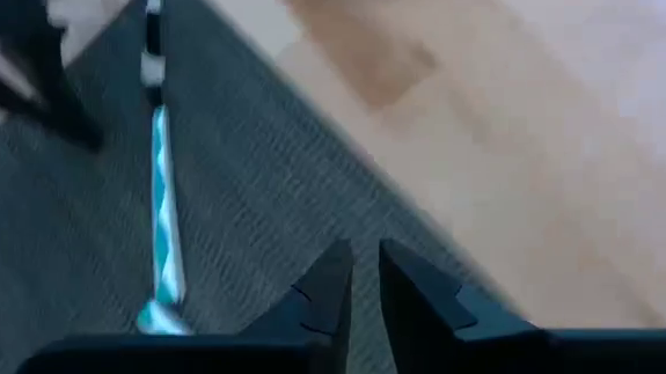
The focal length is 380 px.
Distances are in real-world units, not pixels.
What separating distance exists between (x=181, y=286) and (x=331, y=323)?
0.638ft

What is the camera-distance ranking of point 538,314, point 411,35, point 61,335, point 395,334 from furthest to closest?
point 61,335
point 411,35
point 538,314
point 395,334

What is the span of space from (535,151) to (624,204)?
1.80 inches

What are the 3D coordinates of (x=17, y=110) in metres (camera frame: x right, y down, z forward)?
(-0.182, -0.044, 0.219)

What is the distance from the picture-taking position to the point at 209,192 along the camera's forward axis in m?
0.233

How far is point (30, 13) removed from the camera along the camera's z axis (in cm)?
18.5

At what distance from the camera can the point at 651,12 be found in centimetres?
18.2

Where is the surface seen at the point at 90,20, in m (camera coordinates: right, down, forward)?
(-0.183, -0.126, 0.287)

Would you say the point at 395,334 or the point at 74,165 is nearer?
the point at 395,334

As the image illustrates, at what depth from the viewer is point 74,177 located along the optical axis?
0.874 ft

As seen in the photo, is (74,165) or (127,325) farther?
(74,165)

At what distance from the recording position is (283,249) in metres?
0.214

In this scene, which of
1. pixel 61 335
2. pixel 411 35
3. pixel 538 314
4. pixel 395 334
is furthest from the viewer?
pixel 61 335

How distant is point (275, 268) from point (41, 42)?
0.634ft

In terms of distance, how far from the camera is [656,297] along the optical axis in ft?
0.530

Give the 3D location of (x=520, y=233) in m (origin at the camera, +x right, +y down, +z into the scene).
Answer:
(0.092, 0.023, 0.181)

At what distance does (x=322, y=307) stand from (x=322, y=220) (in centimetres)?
14.4

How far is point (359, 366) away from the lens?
0.629 ft

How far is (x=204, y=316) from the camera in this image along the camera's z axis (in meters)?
0.221

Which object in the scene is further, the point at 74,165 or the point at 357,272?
the point at 74,165

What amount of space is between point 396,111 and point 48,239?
0.832ft

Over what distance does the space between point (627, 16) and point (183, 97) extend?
25.5 centimetres

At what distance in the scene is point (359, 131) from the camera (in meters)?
0.213
